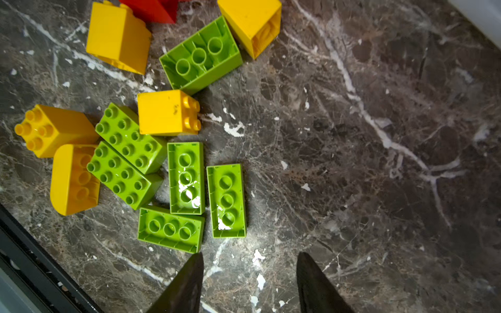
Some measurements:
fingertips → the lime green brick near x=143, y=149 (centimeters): 13
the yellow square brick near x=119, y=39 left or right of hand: left
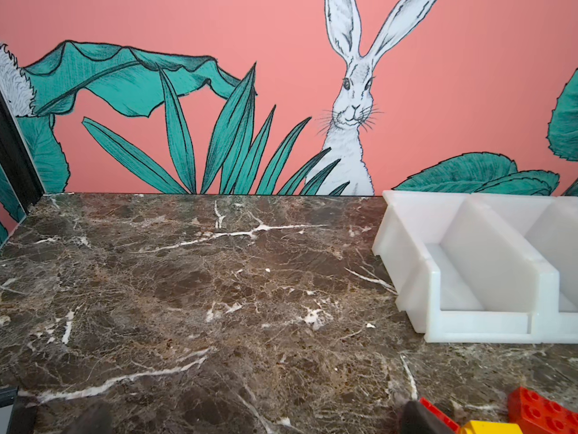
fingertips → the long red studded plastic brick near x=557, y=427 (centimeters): 31
